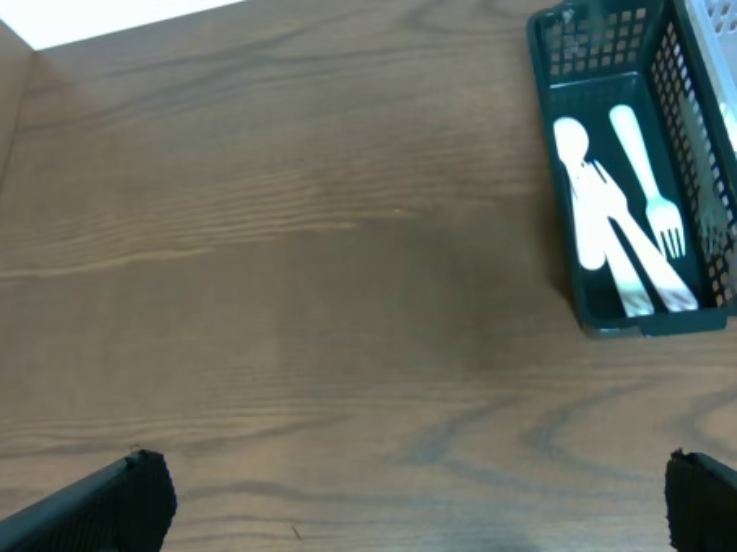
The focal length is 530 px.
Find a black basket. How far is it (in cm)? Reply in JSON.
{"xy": [615, 56], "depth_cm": 49.8}
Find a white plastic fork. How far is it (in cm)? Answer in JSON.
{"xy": [662, 212], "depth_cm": 45.1}
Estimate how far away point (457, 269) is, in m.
0.483
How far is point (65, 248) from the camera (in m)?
0.583
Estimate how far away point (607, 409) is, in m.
0.417
